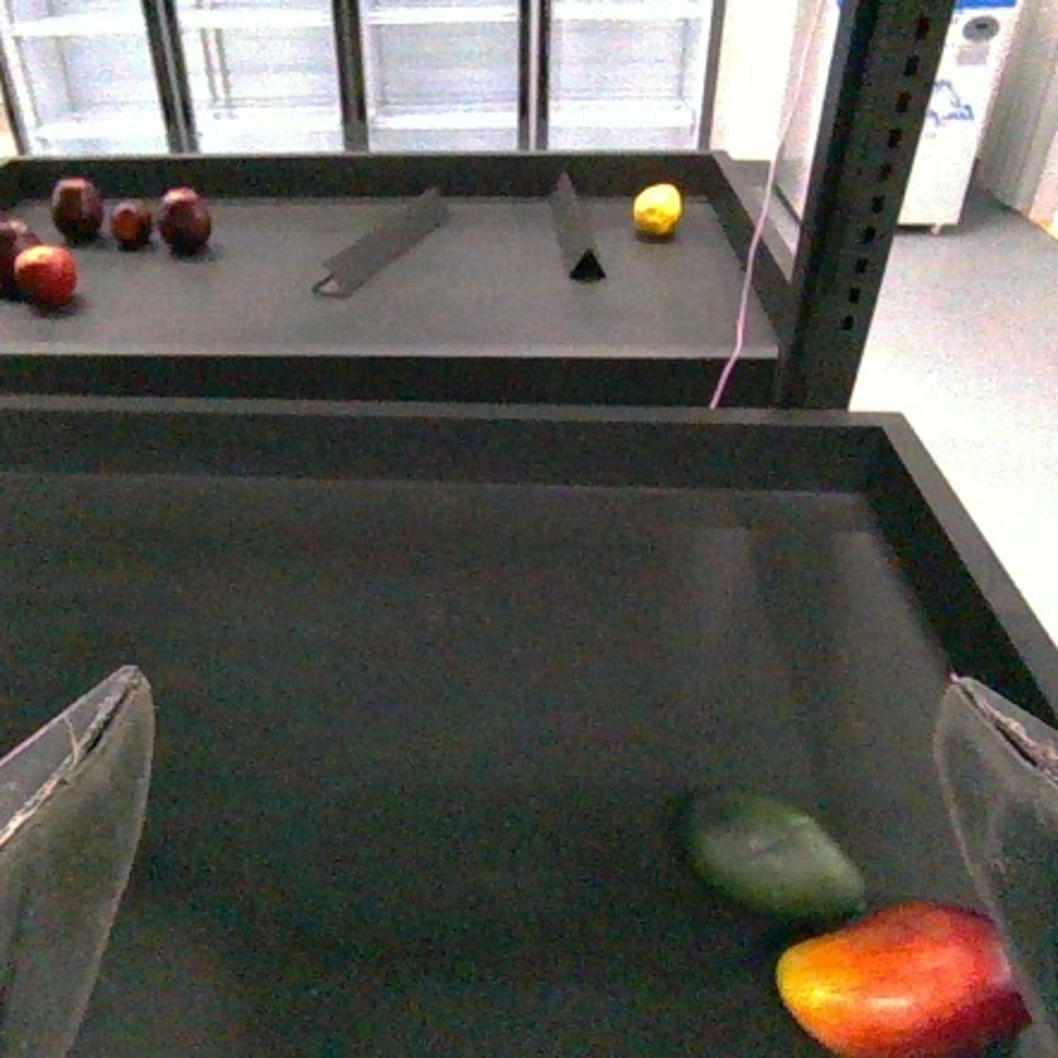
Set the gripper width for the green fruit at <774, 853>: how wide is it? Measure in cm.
5.6

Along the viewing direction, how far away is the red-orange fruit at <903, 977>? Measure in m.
0.429

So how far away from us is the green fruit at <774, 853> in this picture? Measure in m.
0.488

